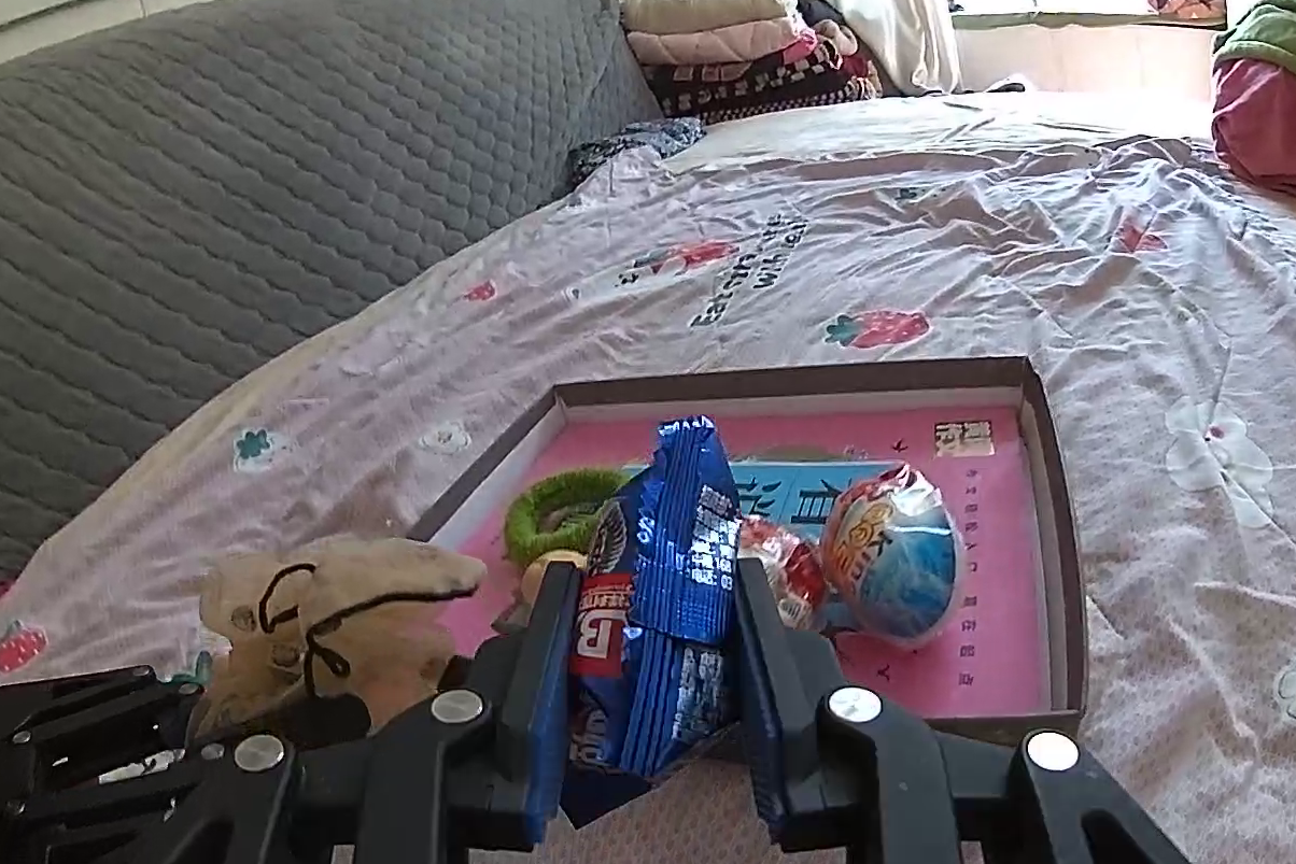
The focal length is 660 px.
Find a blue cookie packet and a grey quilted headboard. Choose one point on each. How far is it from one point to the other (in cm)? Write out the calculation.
Blue cookie packet: at (654, 615), depth ≈ 10.3 cm
Grey quilted headboard: at (200, 241), depth ≈ 69.2 cm
Difference across the image ≈ 64.8 cm
Depth difference = 69.2 - 10.3 = 58.9 cm
Straight-line distance = sqrt(difference across the image^2 + depth difference^2) = sqrt(64.8^2 + 58.9^2) = 87.6 cm
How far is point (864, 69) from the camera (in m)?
1.990
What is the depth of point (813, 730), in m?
0.075
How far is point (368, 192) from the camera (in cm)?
94.5
